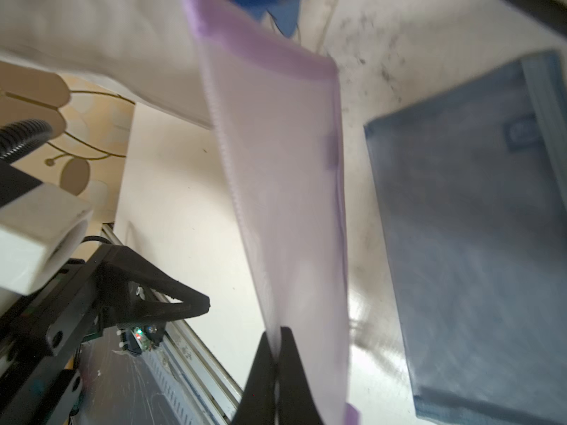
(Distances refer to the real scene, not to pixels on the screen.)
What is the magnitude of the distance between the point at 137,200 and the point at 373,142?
538 millimetres

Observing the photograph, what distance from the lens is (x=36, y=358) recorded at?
139 mm

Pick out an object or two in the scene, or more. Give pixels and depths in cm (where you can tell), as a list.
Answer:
- pencil pouch (286,184)
- blue-grey pouch (478,239): 17.5 cm

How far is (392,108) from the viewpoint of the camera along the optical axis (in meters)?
0.21

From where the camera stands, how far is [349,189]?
23.4 centimetres

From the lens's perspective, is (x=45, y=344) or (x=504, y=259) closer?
(x=45, y=344)

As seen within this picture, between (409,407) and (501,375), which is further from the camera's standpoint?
(409,407)

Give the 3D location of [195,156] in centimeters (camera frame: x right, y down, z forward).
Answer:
(-15.4, -9.2, 40.5)

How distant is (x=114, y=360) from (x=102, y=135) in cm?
52.8

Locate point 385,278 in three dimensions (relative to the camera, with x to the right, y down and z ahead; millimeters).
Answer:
(87, 53, 210)

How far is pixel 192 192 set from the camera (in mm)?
403

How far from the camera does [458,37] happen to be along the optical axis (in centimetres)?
18.9

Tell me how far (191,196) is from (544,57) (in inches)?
16.30

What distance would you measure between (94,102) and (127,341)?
0.54 metres

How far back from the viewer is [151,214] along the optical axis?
0.49 meters

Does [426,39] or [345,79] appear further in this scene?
[345,79]

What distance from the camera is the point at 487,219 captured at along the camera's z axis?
0.566ft

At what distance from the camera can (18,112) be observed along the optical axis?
1.586 ft
